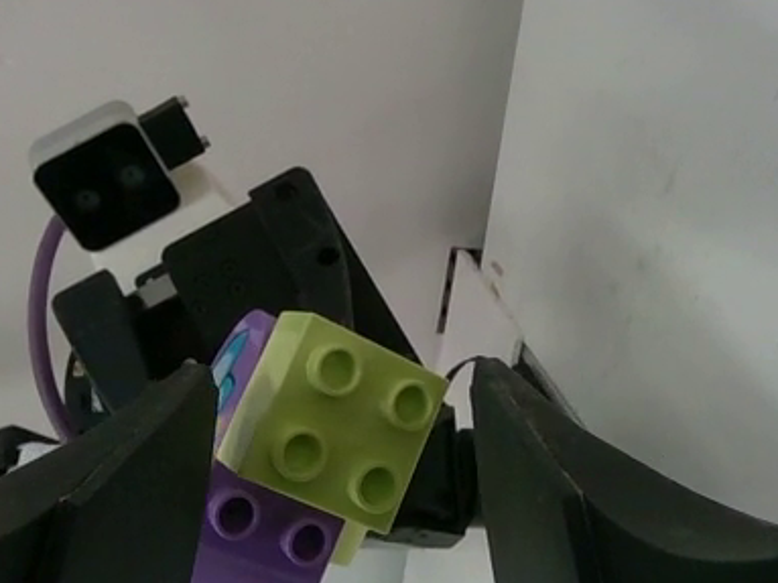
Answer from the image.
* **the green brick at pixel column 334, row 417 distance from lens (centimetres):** 15.1
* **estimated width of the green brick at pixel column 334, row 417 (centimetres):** 3.5
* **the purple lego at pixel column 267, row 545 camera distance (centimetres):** 16.1
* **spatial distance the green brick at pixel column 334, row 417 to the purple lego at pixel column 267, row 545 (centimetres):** 3.3
